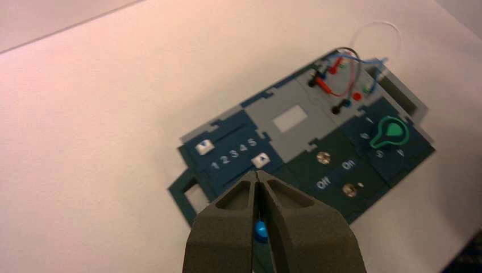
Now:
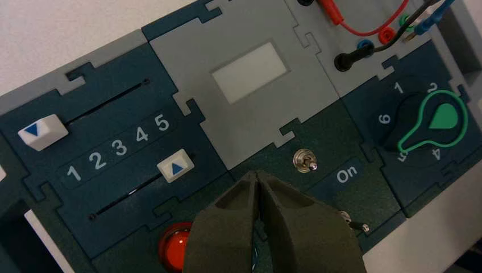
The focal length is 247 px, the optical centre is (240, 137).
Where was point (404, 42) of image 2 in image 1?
[367, 98]
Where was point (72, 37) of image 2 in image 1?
[192, 115]
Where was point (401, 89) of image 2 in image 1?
[370, 120]
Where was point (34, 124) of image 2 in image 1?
[204, 142]
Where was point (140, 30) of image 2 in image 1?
[239, 104]
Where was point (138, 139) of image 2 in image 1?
[242, 149]
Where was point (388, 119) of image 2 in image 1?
[366, 135]
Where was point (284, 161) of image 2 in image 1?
[313, 158]
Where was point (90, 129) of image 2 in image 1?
[221, 146]
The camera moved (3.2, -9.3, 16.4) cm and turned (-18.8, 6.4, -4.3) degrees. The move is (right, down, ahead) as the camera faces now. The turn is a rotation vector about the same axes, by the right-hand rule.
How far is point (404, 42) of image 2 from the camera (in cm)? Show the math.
Same point in image 1: (367, 98)
Lens distortion: small
With the camera's turn undone = (367, 98) rotated by (18.8, -6.4, 4.3) degrees = (351, 21)
Disparity in x = 351 − 404 = -53 px
Pixels from centre = 351 − 240 = 111 px
Depth = (focal length × move right − pixels from centre × move ahead) / disparity = (247 × 3.2 − 111 × 16.4) / (-53) = (790.4 − 1820.4) / (-53) = -1030 / (-53) = 19.4 cm
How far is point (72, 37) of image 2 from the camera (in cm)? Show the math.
Same point in image 1: (192, 115)
Lens distortion: small
With the camera's turn undone = (192, 115) rotated by (18.8, -6.4, 4.3) degrees = (162, 20)
Disparity in x = 162 − 72 = 90 px
Pixels from centre = 162 − 240 = -78 px
Depth = (focal length × move right − pixels from centre × move ahead) / disparity = (247 × 3.2 − (-78) × 16.4) / 90 = (790.4 − (-1279.2)) / 90 = 2069.6 / 90 = 23.0 cm
